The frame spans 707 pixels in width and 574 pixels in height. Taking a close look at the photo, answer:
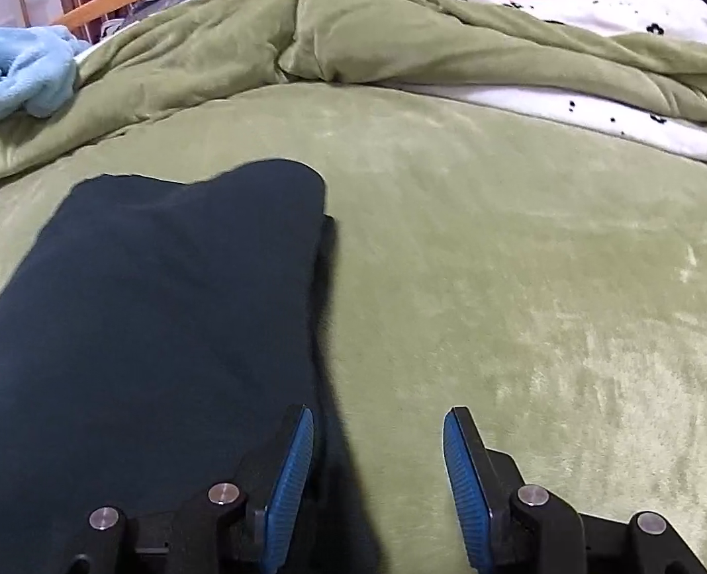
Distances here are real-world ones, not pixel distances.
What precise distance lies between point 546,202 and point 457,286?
12.8 centimetres

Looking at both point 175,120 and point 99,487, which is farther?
point 175,120

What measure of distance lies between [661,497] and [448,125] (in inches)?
15.32

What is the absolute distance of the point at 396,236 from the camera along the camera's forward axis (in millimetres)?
289

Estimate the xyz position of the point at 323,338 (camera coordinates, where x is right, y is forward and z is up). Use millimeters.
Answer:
(-17, 234, -29)

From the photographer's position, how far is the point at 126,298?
19.5 cm

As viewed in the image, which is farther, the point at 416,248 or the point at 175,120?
the point at 175,120

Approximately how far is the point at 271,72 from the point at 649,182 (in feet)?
1.700

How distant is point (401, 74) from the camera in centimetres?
46.6

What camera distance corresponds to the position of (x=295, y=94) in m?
0.514

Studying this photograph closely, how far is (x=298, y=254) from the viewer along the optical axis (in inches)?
8.60

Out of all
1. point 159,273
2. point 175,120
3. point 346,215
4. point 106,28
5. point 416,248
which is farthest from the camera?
point 106,28

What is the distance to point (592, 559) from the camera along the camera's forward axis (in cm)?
5.7

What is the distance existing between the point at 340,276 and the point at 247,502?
20.1cm

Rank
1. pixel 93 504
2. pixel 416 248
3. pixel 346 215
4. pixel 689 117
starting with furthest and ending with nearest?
pixel 689 117
pixel 346 215
pixel 416 248
pixel 93 504

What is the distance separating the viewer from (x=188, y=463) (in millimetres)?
135

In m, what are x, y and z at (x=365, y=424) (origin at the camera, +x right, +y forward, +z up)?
(0.006, 0.194, -0.068)

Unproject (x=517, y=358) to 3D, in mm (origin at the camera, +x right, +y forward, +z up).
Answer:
(89, 208, -39)

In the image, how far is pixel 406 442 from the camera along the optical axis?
0.184 metres

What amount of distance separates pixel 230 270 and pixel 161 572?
0.534ft

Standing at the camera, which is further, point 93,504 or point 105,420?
point 105,420

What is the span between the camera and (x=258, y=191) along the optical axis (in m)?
0.257
